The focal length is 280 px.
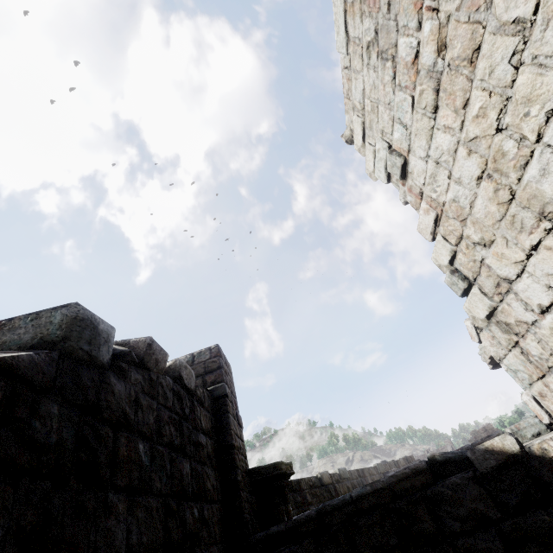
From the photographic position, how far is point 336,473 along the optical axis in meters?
10.9

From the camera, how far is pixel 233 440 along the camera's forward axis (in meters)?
5.47

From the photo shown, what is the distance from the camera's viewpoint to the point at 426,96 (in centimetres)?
326

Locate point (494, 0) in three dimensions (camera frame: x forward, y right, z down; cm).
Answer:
(219, 173, -218)

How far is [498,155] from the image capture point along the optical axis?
2703mm

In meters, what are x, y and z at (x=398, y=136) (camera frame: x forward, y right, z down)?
(4.07, 1.80, -2.07)

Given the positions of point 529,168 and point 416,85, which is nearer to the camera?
point 529,168

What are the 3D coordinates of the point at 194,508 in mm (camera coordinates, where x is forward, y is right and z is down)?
(3576, -1056, 3001)

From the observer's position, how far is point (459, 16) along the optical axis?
8.22 ft

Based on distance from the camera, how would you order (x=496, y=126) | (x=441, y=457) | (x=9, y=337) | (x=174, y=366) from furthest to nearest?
(x=174, y=366) → (x=441, y=457) → (x=496, y=126) → (x=9, y=337)

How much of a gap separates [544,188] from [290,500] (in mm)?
9764

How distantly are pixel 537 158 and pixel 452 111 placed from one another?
105 centimetres

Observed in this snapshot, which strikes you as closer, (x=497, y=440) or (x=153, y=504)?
(x=153, y=504)

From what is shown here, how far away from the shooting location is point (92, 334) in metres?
2.50

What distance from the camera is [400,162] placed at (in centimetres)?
415

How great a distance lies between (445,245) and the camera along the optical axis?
13.2 ft

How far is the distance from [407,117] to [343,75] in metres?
1.86

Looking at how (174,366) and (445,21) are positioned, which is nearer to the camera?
(445,21)

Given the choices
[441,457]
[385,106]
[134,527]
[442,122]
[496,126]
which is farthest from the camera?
[385,106]

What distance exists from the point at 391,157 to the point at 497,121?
5.90 feet

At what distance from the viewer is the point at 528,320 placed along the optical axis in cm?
321

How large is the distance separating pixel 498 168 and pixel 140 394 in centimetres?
447

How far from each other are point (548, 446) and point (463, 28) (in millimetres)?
4388
